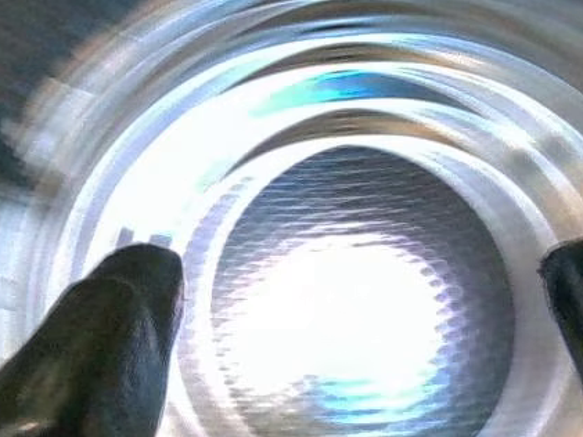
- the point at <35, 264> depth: 44.8 centimetres
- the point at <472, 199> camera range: 51.4 centimetres
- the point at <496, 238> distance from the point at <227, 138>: 25.9 centimetres
